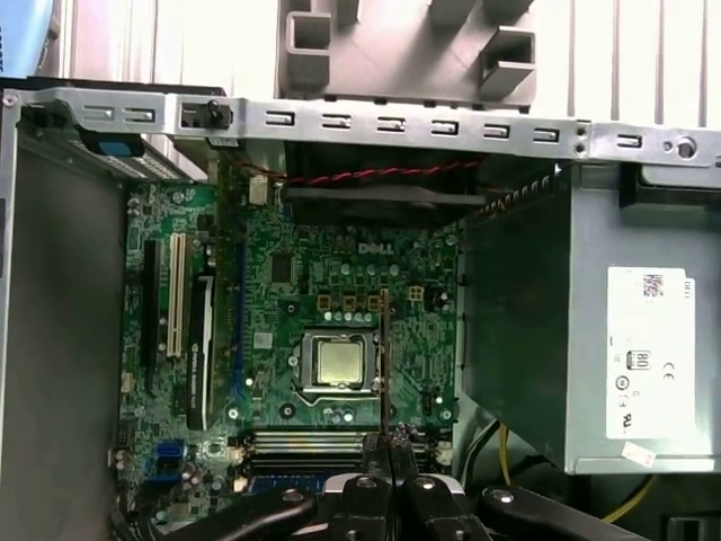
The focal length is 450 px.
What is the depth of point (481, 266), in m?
0.314
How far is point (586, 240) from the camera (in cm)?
20.1
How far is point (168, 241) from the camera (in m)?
0.323
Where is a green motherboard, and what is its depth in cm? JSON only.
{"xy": [254, 307], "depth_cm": 32.8}
